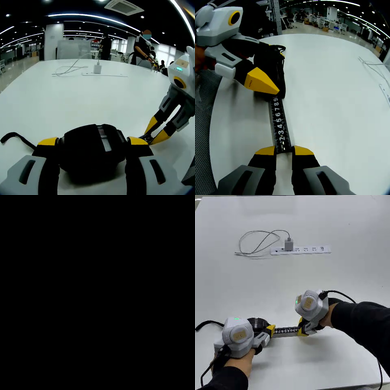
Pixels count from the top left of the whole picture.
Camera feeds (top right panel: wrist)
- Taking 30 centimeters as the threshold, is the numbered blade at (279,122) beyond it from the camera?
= No
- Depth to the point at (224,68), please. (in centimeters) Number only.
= 7.8
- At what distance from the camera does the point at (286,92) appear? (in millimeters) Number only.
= 174
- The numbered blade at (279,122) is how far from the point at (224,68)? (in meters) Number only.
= 0.109
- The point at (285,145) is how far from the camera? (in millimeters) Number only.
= 101
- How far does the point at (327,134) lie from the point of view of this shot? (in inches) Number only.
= 5.1
